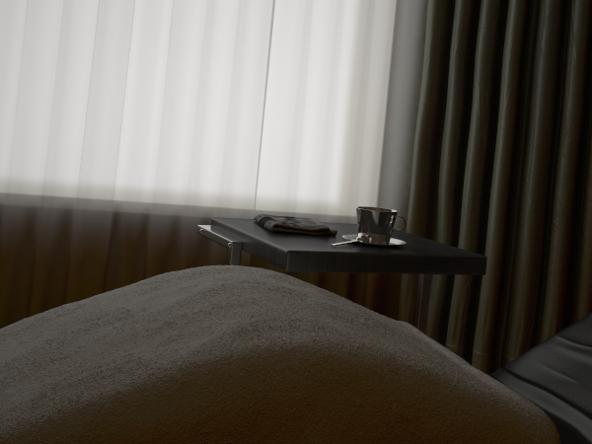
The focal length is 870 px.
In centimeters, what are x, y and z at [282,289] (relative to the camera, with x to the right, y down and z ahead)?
(-2, 11, 142)

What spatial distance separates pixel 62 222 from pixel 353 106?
1.03 m

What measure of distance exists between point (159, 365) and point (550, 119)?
1934 millimetres

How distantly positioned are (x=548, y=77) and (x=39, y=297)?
1.72 metres

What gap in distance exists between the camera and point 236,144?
113 inches

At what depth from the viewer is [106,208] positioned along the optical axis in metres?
2.78

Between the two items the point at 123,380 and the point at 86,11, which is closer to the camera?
the point at 123,380

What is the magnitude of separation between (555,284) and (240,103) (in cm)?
115

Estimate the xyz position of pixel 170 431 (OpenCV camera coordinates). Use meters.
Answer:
(-0.14, 0.23, 1.02)

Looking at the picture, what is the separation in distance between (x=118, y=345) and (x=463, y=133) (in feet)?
6.24

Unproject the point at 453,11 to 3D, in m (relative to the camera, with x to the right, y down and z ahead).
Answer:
(0.54, -0.72, 2.90)

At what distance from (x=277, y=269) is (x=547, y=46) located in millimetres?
1140

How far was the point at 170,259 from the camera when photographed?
288 centimetres

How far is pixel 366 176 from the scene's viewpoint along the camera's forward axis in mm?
3027

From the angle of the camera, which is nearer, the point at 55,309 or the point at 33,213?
the point at 55,309

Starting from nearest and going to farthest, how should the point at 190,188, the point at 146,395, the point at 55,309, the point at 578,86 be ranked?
1. the point at 146,395
2. the point at 55,309
3. the point at 578,86
4. the point at 190,188

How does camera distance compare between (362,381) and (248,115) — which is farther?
(248,115)

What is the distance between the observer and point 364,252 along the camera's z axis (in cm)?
188

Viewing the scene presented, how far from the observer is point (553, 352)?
1.73 m

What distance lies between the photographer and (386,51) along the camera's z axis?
2.98m

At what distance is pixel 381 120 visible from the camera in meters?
3.01

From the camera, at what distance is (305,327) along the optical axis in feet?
3.82

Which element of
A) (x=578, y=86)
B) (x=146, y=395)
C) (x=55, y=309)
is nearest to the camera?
(x=146, y=395)
